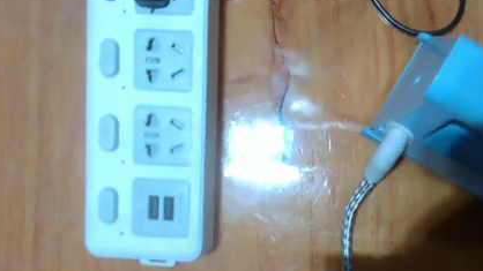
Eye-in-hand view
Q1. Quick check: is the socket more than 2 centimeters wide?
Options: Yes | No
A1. Yes

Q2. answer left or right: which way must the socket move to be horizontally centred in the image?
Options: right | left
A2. right

